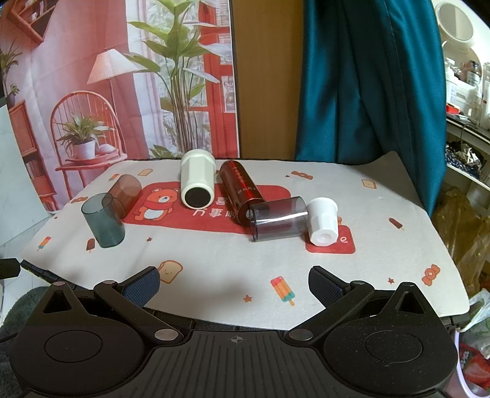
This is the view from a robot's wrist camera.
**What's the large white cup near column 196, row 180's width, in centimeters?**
7.4cm

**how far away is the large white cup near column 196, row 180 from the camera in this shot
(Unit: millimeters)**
446mm

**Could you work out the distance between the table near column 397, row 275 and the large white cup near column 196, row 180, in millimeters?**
413mm

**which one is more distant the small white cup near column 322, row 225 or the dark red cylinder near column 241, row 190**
The dark red cylinder

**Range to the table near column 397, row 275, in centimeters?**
30.0cm

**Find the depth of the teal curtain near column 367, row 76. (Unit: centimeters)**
38.7cm

